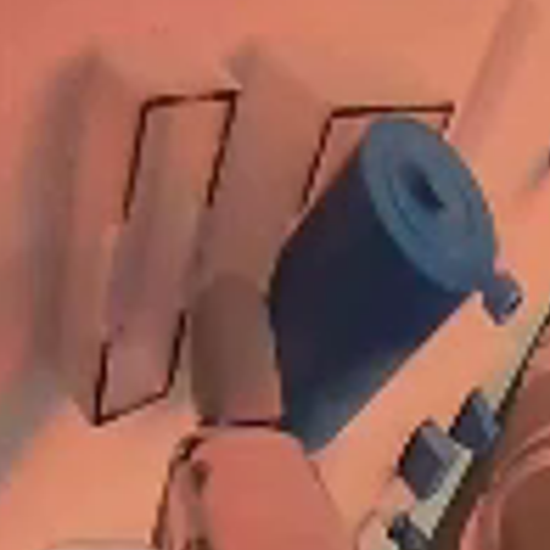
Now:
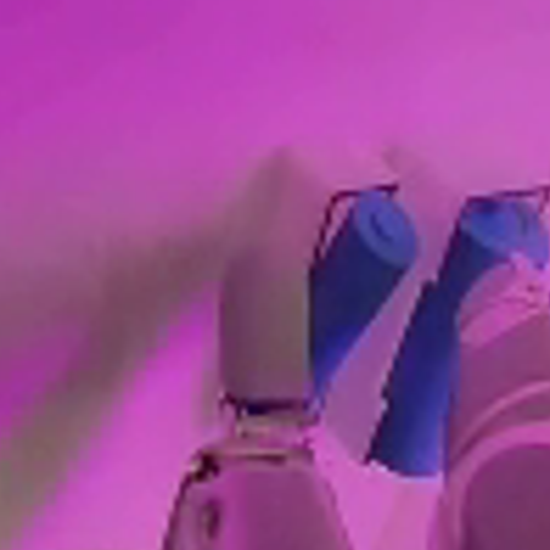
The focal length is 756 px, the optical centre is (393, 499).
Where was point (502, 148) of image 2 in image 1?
[409, 62]
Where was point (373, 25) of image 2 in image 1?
out of view
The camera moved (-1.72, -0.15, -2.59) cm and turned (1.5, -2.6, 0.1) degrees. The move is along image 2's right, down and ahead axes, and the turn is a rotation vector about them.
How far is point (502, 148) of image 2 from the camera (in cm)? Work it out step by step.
Match in image 1: (409, 62)
Lens distortion: too large to triangulate
Depth by eye ≈ 18.5 cm
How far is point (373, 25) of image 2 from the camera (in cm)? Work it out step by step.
Match in image 1: out of view, so can't triangulate
Depth by eye ≈ 12.7 cm
